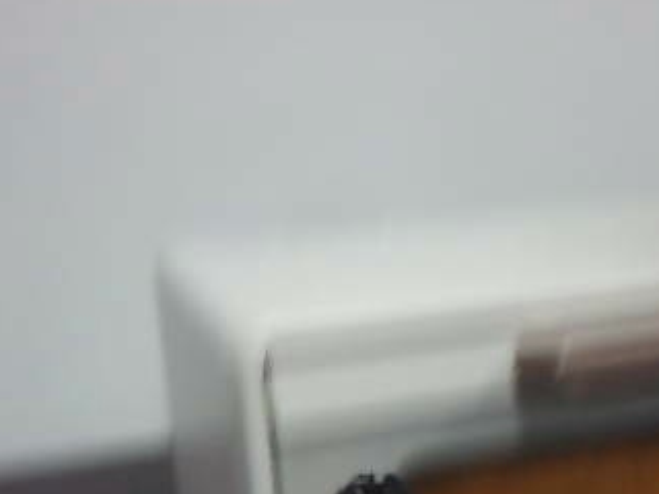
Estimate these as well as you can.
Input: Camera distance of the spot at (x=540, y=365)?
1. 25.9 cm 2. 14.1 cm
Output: 1.
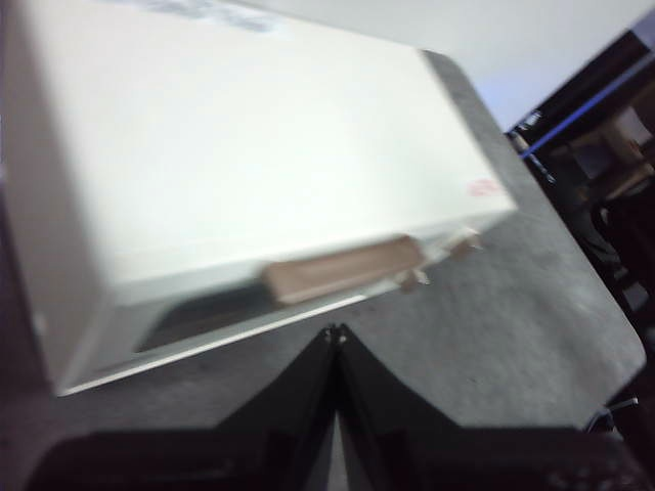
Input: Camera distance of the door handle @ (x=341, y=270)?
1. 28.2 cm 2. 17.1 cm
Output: 1.
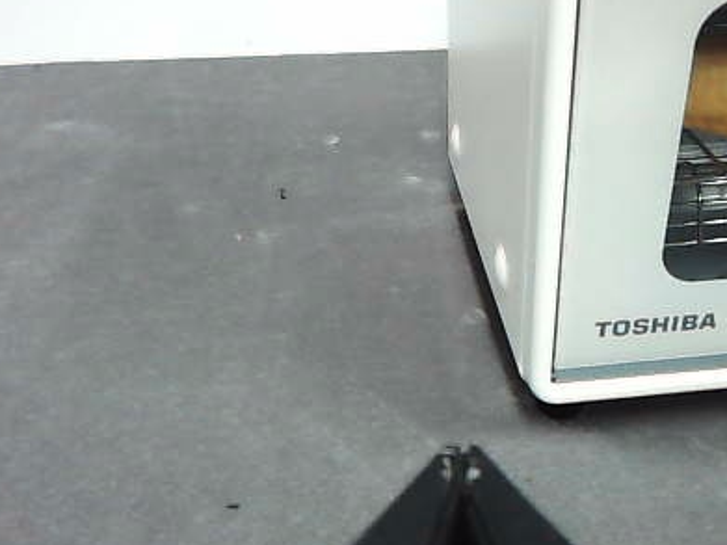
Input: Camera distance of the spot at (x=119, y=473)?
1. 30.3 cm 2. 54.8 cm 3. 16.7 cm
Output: 1.
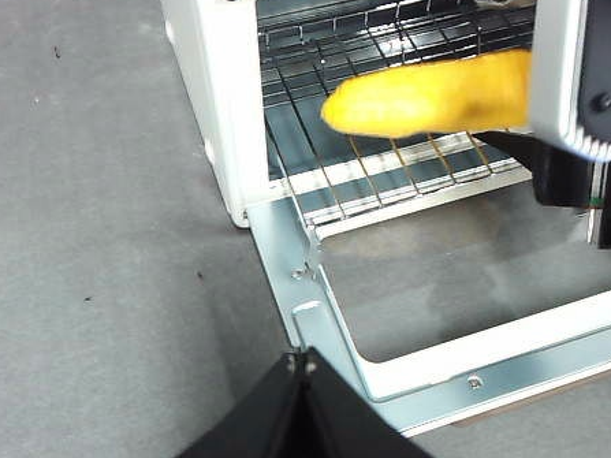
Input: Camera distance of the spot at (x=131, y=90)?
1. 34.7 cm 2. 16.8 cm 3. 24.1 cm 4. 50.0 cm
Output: 4.
